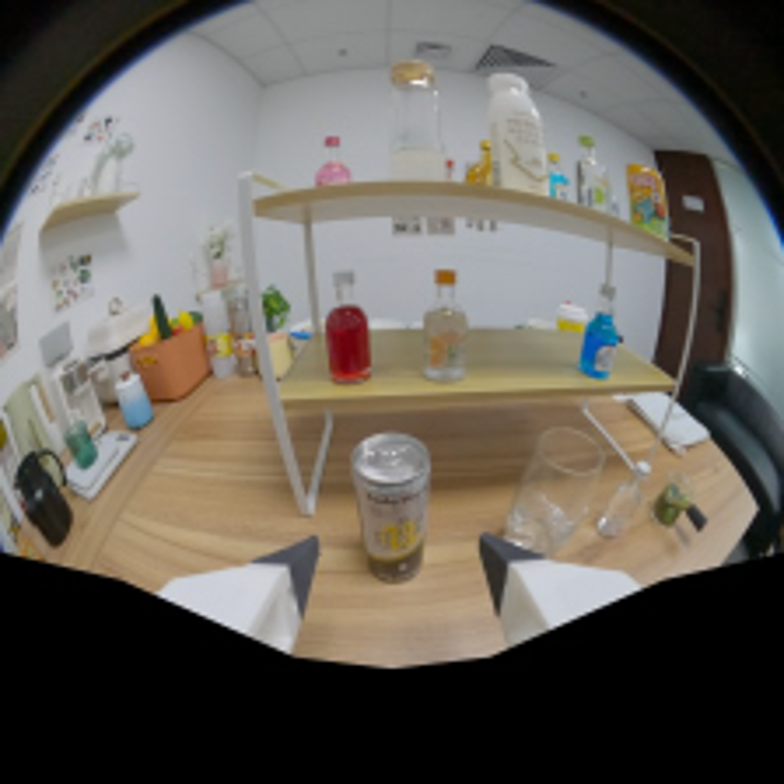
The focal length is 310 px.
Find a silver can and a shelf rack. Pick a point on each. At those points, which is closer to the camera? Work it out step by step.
Silver can: at (390, 509), depth ≈ 19.7 cm
Shelf rack: at (463, 376), depth ≈ 27.9 cm
Depths: 19.7 < 27.9
Closer: silver can
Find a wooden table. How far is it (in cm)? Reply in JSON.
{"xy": [211, 498], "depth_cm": 34.5}
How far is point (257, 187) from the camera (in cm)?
155.6
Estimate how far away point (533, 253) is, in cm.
184.6
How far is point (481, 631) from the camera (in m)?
0.199
